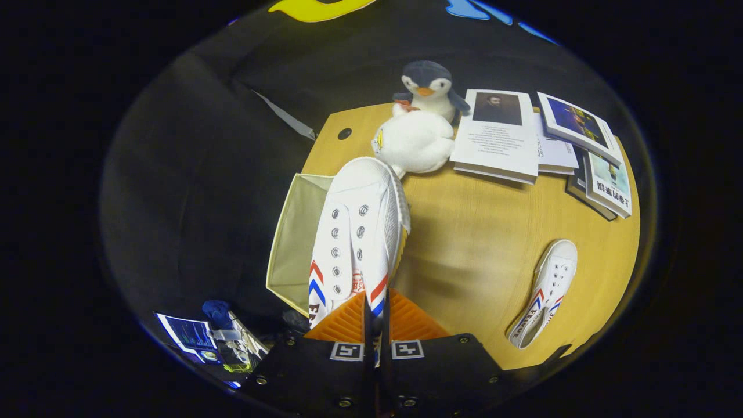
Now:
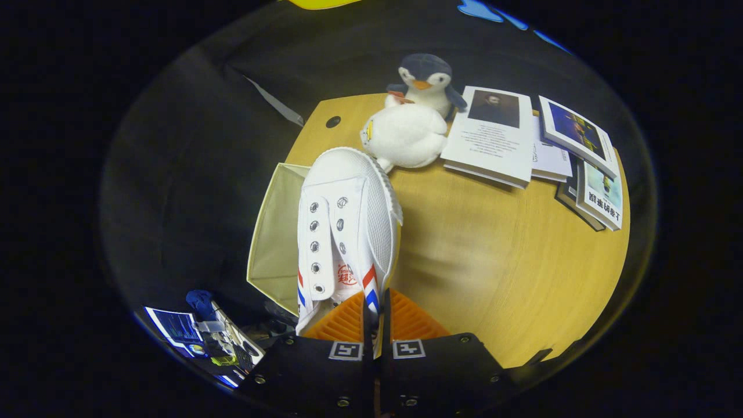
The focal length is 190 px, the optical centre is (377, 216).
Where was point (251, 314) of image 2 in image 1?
[269, 324]
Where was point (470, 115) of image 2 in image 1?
[474, 117]
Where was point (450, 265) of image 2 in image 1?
[465, 266]
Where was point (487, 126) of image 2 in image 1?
[491, 126]
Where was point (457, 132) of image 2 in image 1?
[464, 134]
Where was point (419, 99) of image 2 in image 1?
[424, 106]
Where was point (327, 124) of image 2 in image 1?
[339, 136]
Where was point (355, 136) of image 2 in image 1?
[367, 146]
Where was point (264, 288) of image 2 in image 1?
[284, 294]
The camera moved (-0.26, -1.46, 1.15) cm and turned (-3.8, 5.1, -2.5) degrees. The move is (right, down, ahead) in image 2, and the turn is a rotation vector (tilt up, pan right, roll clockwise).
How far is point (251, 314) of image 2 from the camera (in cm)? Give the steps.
Same point in image 1: (269, 324)
Lens distortion: too large to triangulate
Depth by eye ≈ 93.3 cm
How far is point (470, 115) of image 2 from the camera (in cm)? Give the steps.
Same point in image 1: (474, 117)
Lens distortion: too large to triangulate
Depth by eye ≈ 31.6 cm
